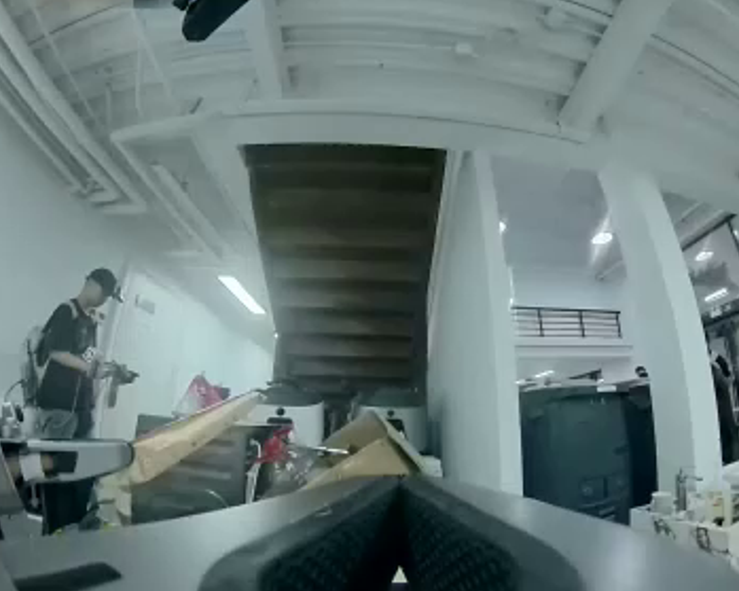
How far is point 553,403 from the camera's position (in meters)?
1.28

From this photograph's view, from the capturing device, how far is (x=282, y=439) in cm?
122.0

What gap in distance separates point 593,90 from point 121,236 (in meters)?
3.67

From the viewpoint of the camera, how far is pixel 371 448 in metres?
0.96

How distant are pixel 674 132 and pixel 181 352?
5.06m

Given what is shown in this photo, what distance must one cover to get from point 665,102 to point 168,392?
501.1 centimetres

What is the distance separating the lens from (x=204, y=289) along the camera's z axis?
12.429 ft

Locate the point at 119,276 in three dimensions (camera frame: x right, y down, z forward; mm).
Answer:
(-2235, -195, 2532)

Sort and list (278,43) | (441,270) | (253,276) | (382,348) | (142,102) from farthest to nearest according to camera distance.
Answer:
(253,276) > (382,348) > (441,270) > (142,102) > (278,43)

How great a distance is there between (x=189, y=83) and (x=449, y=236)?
2.04 m

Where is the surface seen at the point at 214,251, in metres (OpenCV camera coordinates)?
(-1.499, -0.438, 2.996)

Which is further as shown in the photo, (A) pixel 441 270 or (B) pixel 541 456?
(A) pixel 441 270

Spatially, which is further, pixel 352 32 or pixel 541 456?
pixel 352 32

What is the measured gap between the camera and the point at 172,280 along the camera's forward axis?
3.35 metres

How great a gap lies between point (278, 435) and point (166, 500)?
0.54m

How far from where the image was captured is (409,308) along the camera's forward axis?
267.3 centimetres

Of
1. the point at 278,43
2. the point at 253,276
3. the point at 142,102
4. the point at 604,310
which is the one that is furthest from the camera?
the point at 604,310

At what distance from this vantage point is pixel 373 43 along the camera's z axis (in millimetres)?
1470

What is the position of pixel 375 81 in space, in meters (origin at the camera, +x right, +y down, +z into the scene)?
(0.014, -1.233, 1.679)

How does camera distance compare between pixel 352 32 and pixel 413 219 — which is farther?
pixel 413 219

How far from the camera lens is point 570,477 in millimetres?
1129

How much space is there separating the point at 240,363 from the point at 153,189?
3.40 meters

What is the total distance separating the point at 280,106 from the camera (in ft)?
5.28
